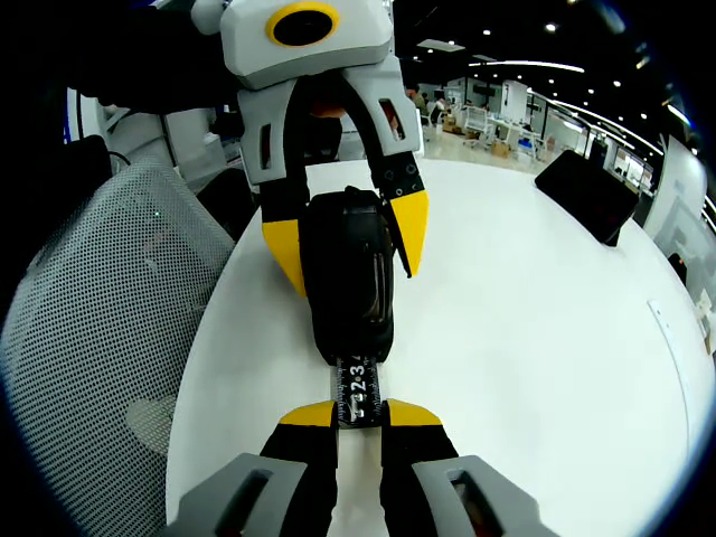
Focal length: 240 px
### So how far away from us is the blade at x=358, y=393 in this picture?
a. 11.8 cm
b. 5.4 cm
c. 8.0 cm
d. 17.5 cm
a.

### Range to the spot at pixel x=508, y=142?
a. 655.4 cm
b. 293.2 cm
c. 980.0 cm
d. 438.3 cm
b.

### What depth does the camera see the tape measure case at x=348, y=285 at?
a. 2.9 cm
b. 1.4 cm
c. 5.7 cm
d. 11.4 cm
d.

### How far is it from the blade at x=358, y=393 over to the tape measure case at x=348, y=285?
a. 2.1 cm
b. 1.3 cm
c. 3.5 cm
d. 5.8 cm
d.

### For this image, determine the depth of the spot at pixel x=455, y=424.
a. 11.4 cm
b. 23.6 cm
a.

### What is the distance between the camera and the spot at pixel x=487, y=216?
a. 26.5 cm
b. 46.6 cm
a.

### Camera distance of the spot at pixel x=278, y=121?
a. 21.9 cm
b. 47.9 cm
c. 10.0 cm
c.

